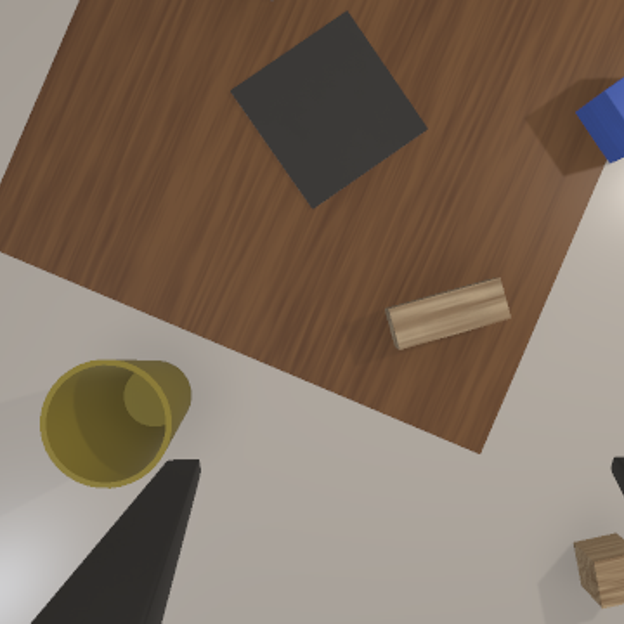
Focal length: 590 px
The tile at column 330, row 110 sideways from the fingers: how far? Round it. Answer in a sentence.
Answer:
The left/right displacement of the tile at column 330, row 110 relative to the tool tip is 2cm left.
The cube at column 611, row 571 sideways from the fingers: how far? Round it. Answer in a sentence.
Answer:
The left/right displacement of the cube at column 611, row 571 relative to the tool tip is 15cm right.
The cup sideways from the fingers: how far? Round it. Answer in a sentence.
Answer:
The left/right displacement of the cup relative to the tool tip is 15cm left.
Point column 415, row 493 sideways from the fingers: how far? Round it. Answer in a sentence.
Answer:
The left/right displacement of point column 415, row 493 relative to the tool tip is 3cm right.
